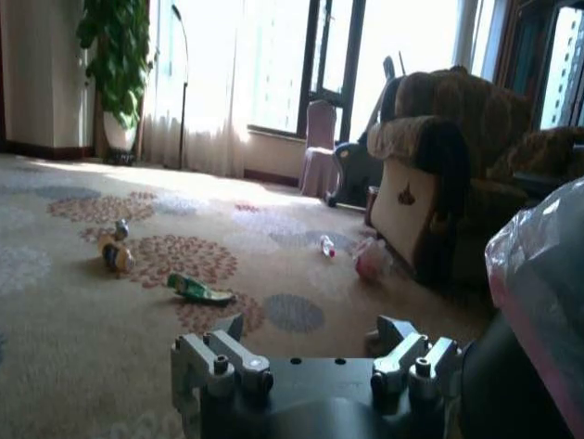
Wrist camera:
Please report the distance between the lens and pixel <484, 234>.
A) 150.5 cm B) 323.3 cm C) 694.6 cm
A
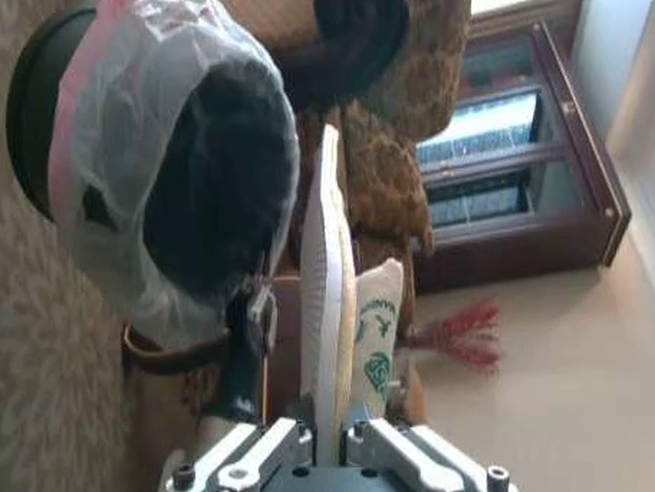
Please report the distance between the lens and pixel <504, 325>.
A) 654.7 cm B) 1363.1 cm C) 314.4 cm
C
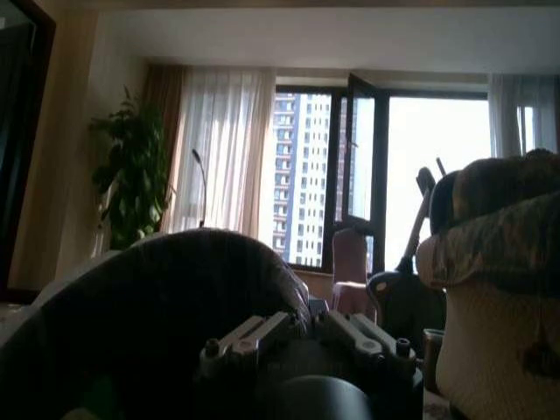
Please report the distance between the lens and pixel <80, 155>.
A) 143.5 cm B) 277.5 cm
B
